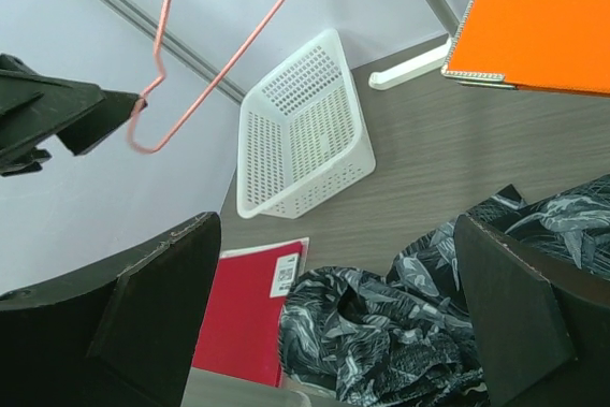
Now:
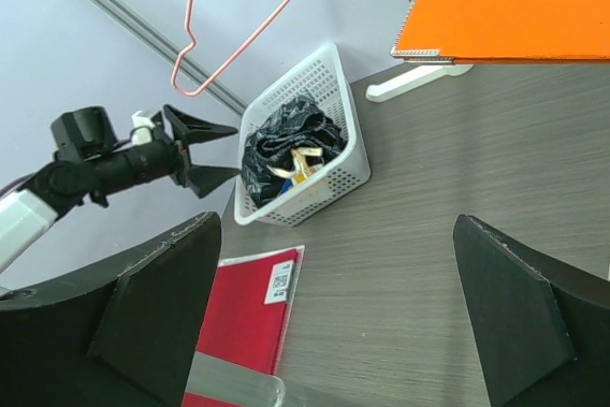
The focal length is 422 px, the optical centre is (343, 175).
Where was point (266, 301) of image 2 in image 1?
[271, 295]
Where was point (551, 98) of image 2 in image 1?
hidden
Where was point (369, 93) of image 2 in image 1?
[373, 81]
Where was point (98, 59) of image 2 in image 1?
[90, 47]
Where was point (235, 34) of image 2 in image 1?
[232, 20]
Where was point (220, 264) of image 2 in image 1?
[222, 257]
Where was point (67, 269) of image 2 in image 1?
[67, 264]
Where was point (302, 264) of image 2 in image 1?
[307, 257]
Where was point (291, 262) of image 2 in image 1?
[296, 255]
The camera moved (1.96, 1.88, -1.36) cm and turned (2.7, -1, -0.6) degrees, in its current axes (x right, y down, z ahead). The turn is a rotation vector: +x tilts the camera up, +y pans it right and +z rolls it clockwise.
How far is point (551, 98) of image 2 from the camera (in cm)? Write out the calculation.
In image 1: hidden, so can't triangulate
Depth ≈ 57.4 cm
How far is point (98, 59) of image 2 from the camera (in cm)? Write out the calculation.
In image 1: (90, 47)
Lens distortion: small
With the camera's turn undone = (90, 47) rotated by (-2.7, 1, 0.6) degrees = (104, 67)
Disparity in y = 67 - 59 = 8 px, too small to triangulate
Depth ≈ 85.0 cm
